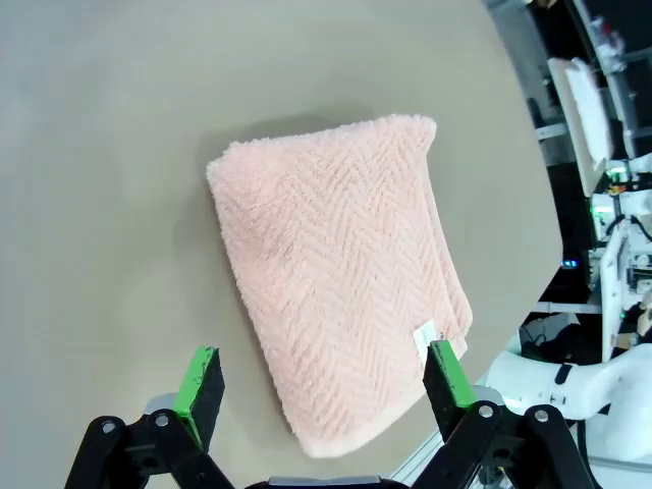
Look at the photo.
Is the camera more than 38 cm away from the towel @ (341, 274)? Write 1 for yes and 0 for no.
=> 0
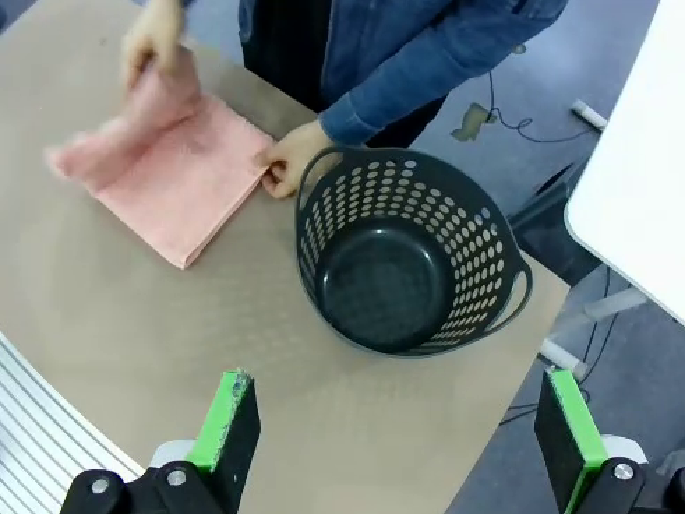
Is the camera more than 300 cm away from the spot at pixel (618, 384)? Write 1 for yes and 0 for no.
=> 0
